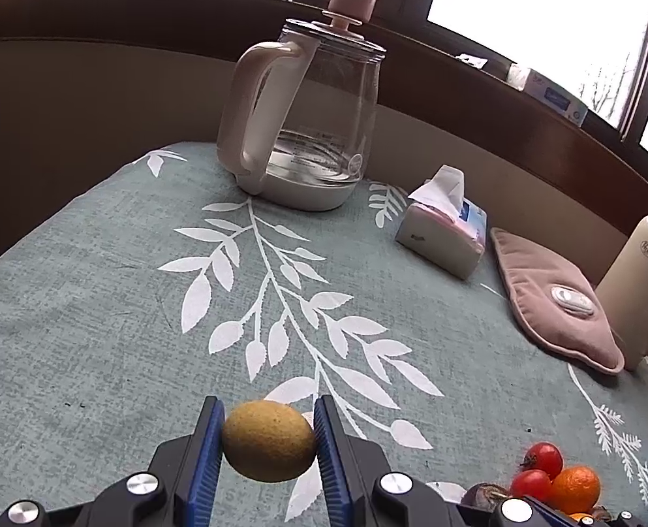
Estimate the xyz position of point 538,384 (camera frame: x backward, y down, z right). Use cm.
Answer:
(-30.7, 10.0, 19.2)

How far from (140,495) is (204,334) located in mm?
164

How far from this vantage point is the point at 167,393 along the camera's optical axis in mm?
184

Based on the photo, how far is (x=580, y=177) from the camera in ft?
1.93

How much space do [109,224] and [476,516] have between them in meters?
0.29

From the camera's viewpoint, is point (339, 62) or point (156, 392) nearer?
point (156, 392)

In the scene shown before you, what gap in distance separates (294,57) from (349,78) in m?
0.07

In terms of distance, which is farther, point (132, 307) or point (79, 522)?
point (132, 307)

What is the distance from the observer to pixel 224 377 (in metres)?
0.21

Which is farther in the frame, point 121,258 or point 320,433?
point 121,258

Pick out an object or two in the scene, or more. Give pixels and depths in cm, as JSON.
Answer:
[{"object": "yellow-brown fruit", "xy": [268, 441], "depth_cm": 10.4}]

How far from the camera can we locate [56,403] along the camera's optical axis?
15.0 centimetres

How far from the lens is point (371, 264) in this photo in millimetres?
360

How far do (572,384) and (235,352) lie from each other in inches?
12.63

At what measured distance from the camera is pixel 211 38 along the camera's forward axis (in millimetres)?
524

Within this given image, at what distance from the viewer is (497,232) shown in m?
0.54

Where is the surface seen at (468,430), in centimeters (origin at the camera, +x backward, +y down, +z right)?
(-24.1, 10.7, 10.0)

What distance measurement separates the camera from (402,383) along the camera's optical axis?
10.08 inches
